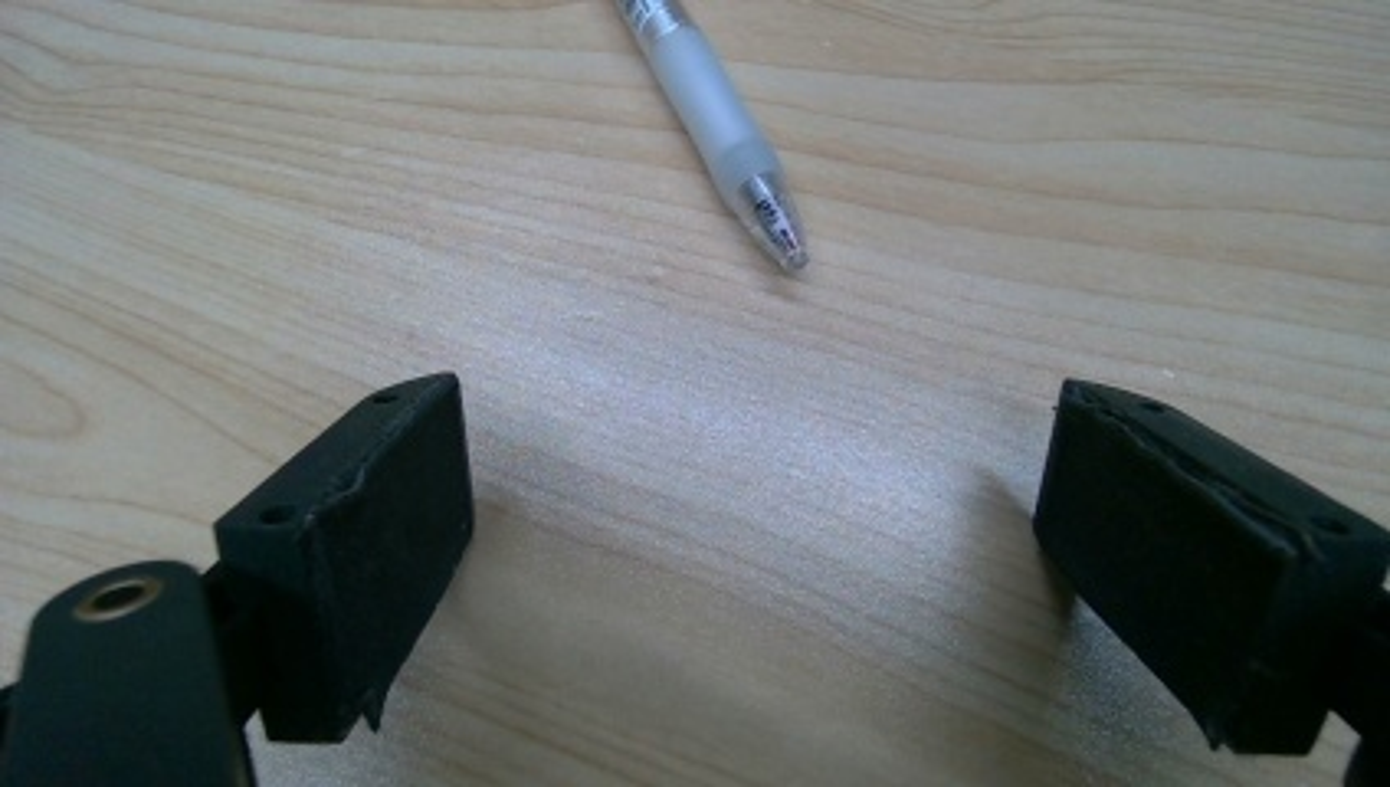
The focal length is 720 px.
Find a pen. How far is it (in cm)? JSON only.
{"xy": [739, 162], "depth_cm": 12.1}
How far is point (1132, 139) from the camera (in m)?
0.136
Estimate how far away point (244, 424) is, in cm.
10.9
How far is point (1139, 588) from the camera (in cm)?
7.3
